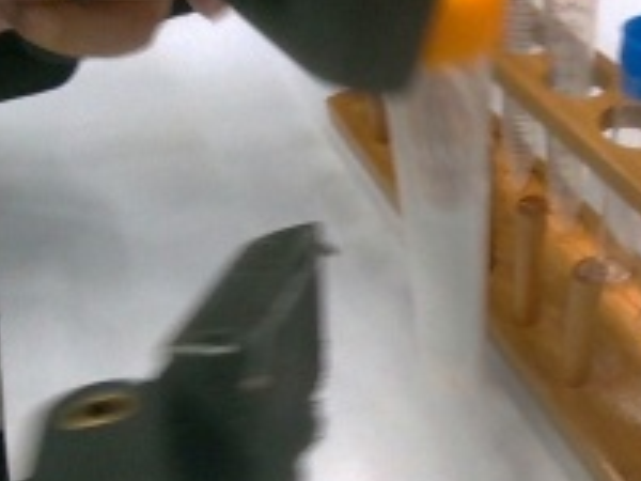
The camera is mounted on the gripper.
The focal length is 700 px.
The depth of the spot at 552,405 is 223 mm.
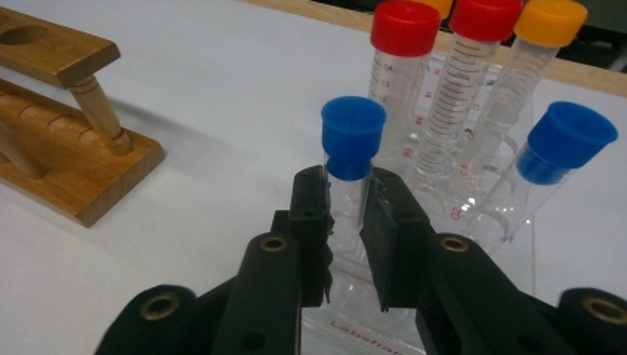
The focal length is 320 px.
The depth of the spot at 536,278 is 176 mm.
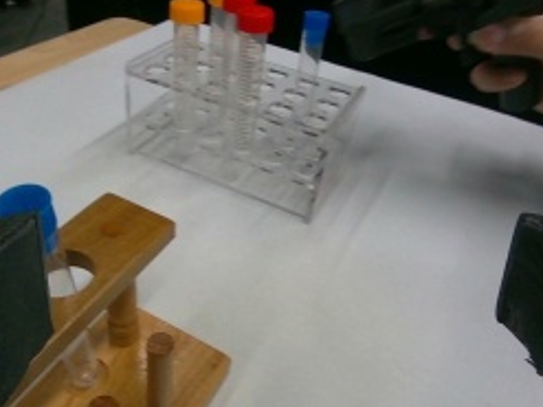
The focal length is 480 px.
The depth of the spot at 154,324 is 233 mm.
